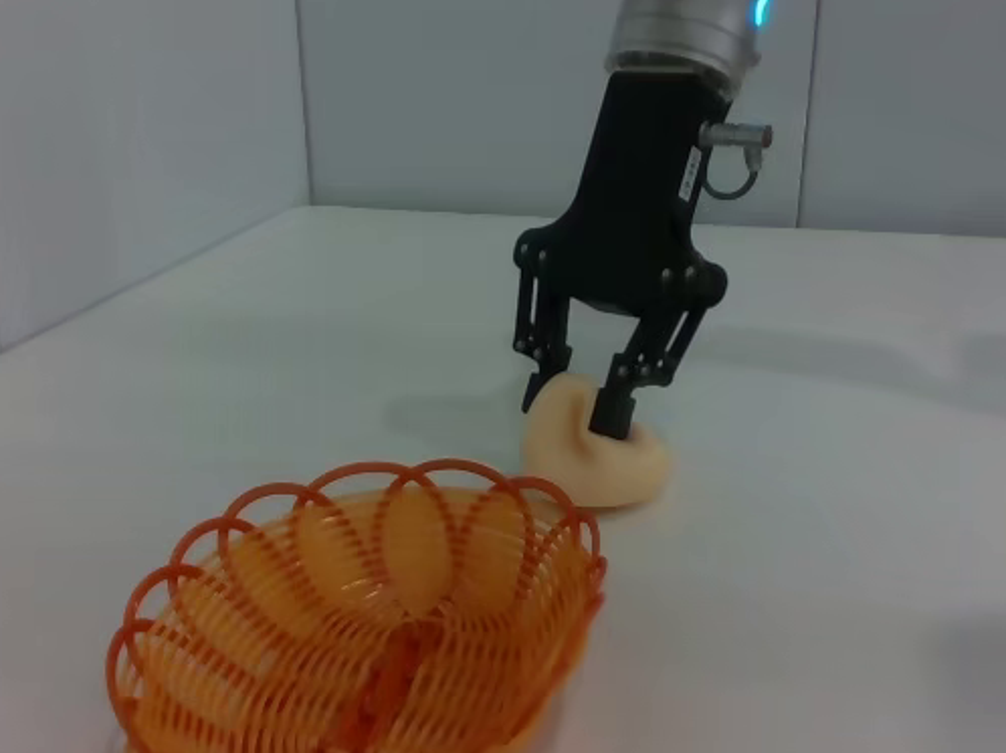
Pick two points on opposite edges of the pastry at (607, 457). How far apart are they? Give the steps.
Real size ≈ 6.5 cm
Edge pixels: (530, 408), (661, 492)
Apparent size = √((661 − 530)² + (492 − 408)²) = 156 px
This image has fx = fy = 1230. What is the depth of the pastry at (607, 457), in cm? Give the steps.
Depth = focal length × real size / apparent size = 1230 × 6.5 / 156 = 51.2 cm
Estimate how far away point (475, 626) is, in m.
0.409
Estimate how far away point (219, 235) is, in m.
0.881
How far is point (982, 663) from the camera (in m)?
0.401
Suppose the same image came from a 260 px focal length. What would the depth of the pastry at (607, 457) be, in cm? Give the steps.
Depth = focal length × real size / apparent size = 260 × 6.5 / 156 = 10.8 cm
